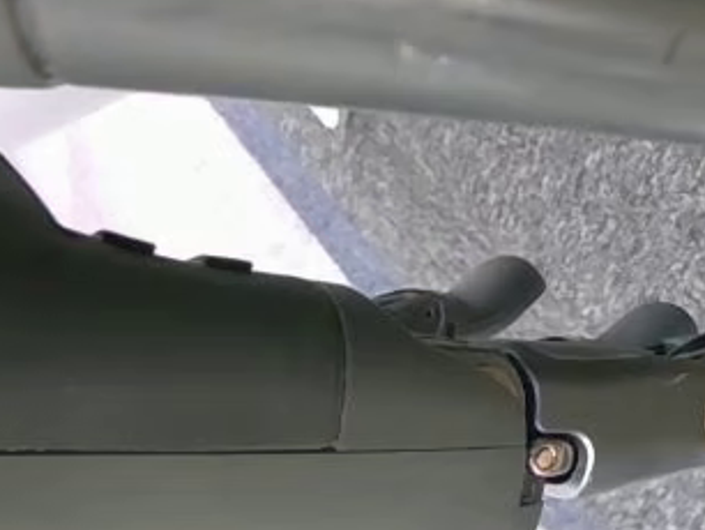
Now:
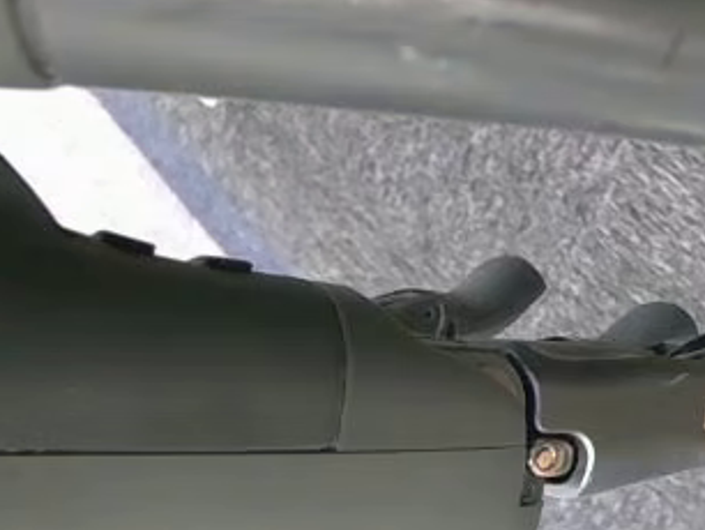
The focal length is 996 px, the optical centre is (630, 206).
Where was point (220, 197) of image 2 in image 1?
[337, 215]
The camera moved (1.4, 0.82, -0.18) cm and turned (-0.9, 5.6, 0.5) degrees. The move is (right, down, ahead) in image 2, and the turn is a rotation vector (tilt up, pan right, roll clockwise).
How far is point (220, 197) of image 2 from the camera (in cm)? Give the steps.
In image 1: (337, 215)
Lens distortion: small
Corrected for the turn = (337, 215) rotated by (0.9, -5.6, -0.5) degrees = (228, 202)
Shift in x = 228 - 220 = 8 px, too small to triangulate
Depth by eye ≈ 125.7 cm
